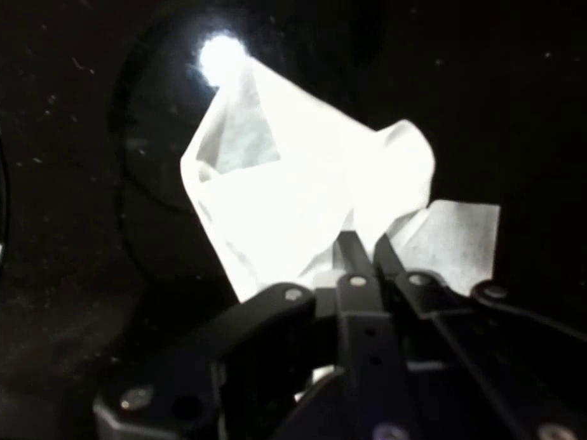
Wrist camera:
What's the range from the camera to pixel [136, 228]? 17.7 cm
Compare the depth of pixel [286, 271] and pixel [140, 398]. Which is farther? Pixel [286, 271]
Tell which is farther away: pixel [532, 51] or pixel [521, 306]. Pixel [532, 51]
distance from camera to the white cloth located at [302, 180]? 17.4 cm
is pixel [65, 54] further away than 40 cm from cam Nope
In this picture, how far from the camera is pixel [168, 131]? 17.6 cm
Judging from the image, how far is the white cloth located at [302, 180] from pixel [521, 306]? 8.6 cm
